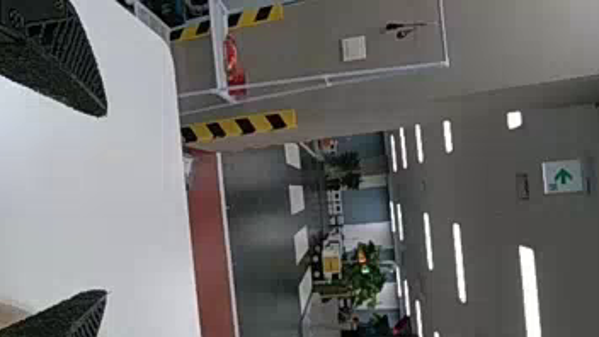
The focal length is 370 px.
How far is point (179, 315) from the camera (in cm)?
55.8
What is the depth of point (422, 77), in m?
1.953
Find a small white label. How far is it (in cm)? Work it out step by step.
Location: (562, 172)
Endpoints: (562, 162), (564, 193)
Apparent size = sqrt((564 - 562)^2 + (193 - 162)^2) = 31 px
True size ≈ 21.8 cm
Depth = focal length * true size / apparent size = 370 * 21.8 / 31 = 260.2 cm
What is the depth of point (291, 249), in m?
6.446
